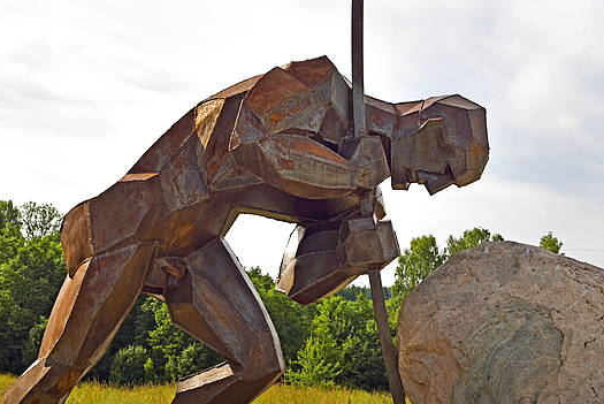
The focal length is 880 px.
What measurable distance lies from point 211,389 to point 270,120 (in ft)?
6.36

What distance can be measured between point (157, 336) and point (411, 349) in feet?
59.5

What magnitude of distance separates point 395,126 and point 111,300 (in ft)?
7.21

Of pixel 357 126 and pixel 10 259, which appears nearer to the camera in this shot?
pixel 357 126

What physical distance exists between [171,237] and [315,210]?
98 cm

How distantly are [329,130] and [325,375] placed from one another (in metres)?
14.6

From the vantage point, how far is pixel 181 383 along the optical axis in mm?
6300

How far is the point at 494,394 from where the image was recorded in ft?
15.3

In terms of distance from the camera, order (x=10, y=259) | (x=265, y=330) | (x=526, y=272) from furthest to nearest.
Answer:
(x=10, y=259)
(x=265, y=330)
(x=526, y=272)

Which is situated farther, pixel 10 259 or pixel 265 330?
pixel 10 259

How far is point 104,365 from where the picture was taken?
2419cm

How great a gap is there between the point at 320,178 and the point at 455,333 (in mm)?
1241

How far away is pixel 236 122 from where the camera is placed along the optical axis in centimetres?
543

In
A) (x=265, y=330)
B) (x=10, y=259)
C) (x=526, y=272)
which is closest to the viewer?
(x=526, y=272)

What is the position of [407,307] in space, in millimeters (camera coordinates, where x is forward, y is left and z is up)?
(5217, -631, -629)

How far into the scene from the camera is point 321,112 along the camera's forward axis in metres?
5.58

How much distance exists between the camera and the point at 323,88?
5.63 m

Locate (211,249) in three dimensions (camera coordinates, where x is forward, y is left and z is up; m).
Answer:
(6.19, 0.63, -0.33)

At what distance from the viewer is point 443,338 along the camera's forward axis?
4907 millimetres

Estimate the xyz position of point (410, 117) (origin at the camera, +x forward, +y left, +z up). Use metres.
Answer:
(5.93, -0.72, 0.56)

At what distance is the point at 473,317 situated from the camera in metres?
4.90

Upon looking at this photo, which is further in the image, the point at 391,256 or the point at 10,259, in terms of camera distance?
the point at 10,259

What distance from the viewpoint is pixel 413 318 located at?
5.13 meters
